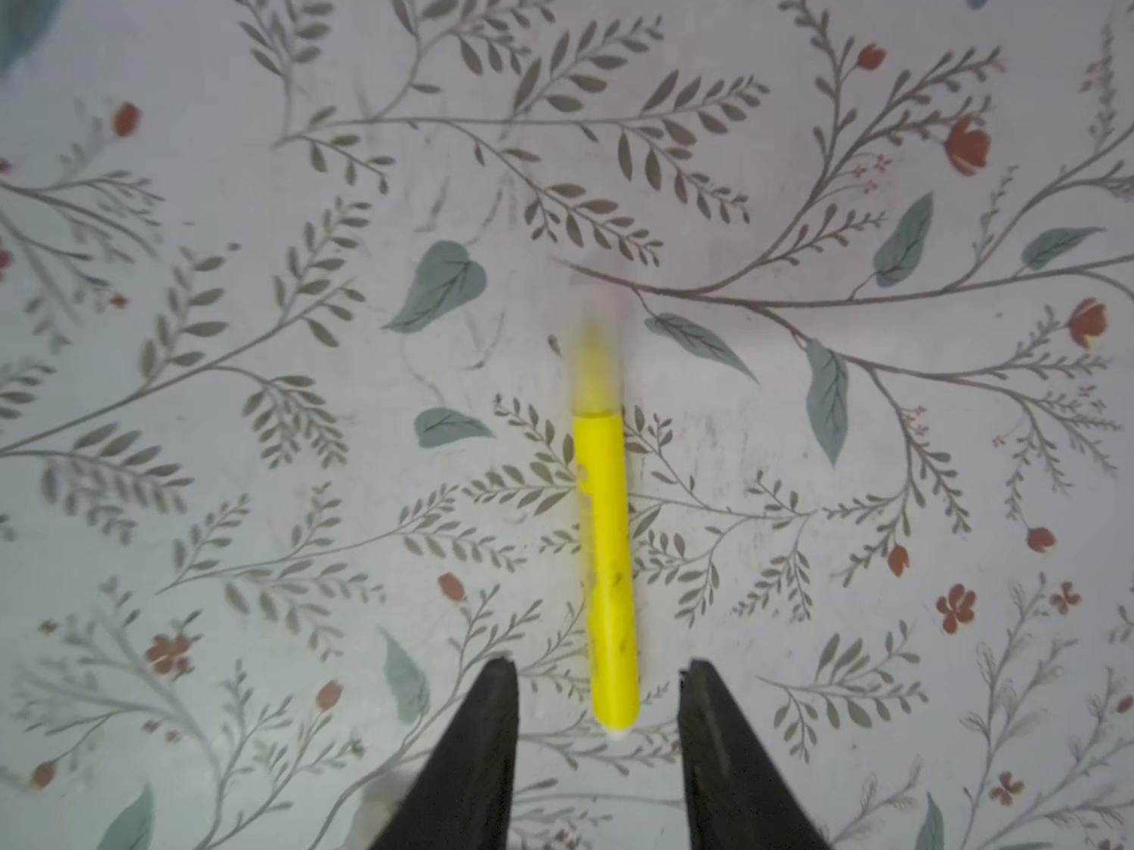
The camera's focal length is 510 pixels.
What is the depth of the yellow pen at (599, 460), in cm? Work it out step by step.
Real span ≈ 12.2 cm
Opposite edges: (590, 314), (617, 730)
Span in pixels = √((617 - 590)² + (730 - 314)²) = 417 px
Depth = focal length × real span / span in pixels = 510 × 12.2 / 417 = 14.9 cm
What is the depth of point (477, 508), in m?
0.159
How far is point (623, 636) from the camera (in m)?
0.156
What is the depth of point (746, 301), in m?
0.161
